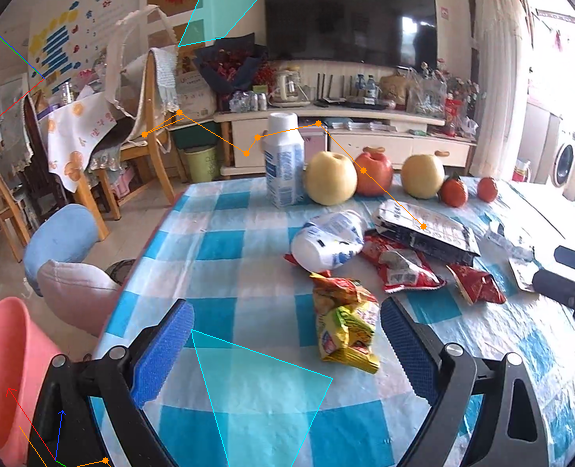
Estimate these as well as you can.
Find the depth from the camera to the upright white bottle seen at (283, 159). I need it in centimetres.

31.7

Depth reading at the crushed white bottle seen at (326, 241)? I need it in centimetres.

21.8

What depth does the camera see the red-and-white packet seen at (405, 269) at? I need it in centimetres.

20.7

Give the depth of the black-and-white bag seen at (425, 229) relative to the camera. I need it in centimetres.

24.5

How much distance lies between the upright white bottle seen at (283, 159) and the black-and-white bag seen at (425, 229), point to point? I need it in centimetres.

20.2

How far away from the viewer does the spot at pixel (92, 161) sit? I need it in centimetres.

96.7

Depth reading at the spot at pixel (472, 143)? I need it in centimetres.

129.9

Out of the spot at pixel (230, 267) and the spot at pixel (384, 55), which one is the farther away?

spot at pixel (384, 55)

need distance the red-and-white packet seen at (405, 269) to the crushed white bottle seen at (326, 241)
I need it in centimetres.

8.1

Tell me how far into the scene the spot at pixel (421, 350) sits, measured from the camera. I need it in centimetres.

6.8

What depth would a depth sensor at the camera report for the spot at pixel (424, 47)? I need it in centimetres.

112.6

